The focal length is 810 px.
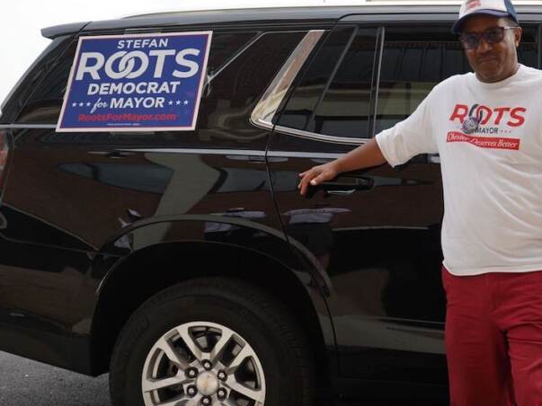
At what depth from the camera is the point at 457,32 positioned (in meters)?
2.44

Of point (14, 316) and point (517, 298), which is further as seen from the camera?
point (14, 316)

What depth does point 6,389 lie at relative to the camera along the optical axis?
4.85 meters

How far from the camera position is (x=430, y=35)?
314cm

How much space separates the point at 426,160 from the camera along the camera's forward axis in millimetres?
2953

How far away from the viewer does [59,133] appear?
3.45 metres

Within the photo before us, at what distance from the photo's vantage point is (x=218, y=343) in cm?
315

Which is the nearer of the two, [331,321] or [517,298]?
[517,298]

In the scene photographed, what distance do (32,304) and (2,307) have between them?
0.52ft

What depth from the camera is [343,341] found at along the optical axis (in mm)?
3041

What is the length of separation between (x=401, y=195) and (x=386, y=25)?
719mm

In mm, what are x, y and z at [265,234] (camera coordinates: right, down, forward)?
(-20, 122, 3106)

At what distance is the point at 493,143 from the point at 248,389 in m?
1.41

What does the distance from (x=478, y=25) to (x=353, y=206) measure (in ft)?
2.92

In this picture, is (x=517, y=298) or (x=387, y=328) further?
(x=387, y=328)

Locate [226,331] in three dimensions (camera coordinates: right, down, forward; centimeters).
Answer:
(-17, 50, 314)

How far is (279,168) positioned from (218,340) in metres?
0.71

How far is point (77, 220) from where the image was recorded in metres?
3.34

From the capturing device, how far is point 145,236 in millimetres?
3223

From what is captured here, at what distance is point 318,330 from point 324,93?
0.93m

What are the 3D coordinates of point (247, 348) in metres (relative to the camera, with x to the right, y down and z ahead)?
(-0.09, 0.56, 3.11)
